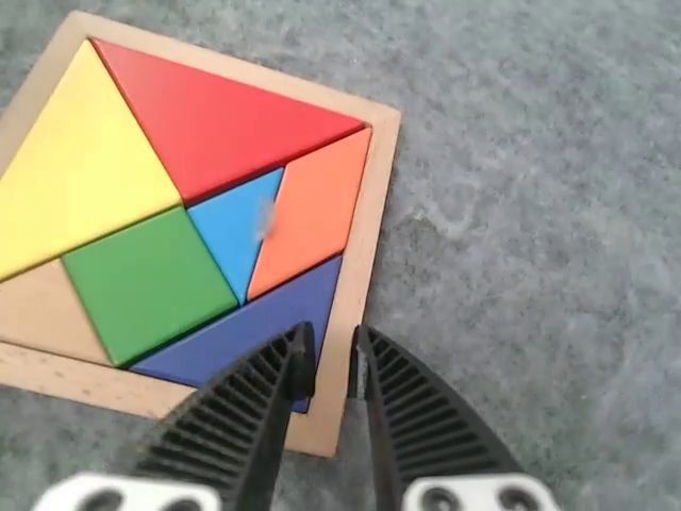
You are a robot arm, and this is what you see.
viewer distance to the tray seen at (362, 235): 156mm.
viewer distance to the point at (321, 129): 165mm.
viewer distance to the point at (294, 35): 186mm.
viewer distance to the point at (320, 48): 187mm.
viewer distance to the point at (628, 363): 167mm.
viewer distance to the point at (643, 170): 201mm.
